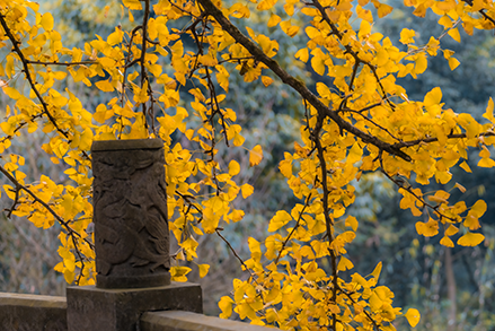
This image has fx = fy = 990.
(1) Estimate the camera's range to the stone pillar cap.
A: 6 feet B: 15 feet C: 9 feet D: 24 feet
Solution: C
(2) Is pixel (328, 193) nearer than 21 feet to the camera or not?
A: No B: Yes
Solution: B
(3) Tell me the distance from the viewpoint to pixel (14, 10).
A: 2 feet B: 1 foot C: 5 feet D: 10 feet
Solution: D
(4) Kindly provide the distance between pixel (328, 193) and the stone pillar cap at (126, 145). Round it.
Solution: 2 feet.
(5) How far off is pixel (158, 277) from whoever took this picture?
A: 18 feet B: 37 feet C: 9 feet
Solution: C
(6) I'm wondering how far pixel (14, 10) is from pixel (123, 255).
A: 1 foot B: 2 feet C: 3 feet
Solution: C
